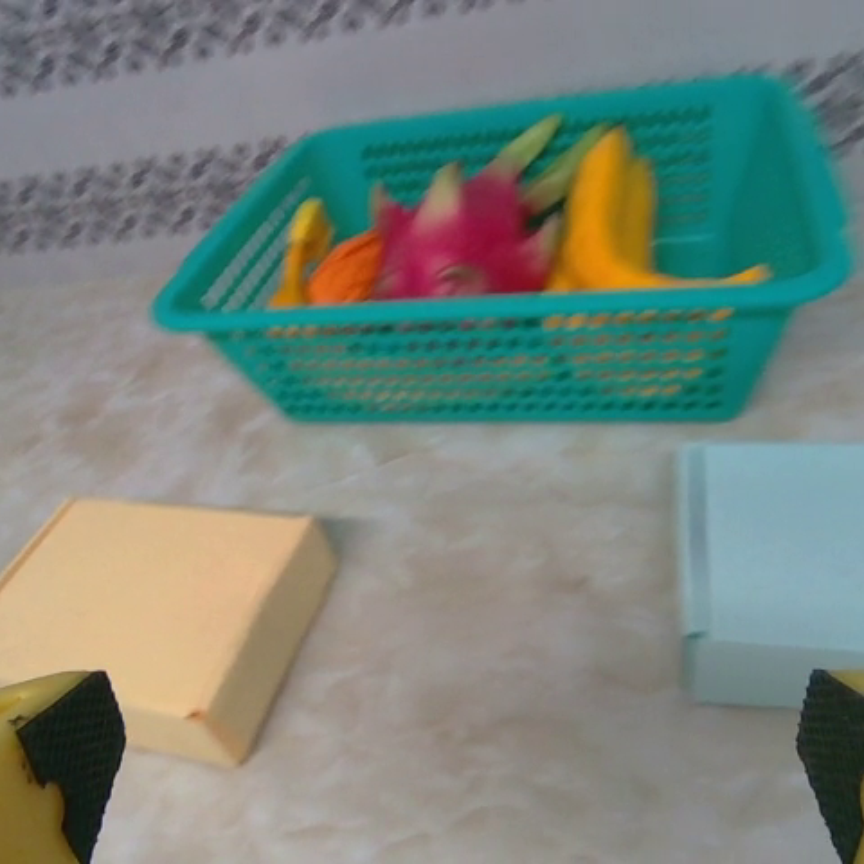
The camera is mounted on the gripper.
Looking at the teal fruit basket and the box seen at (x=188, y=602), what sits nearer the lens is the box.
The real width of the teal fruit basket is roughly 34.3 cm.
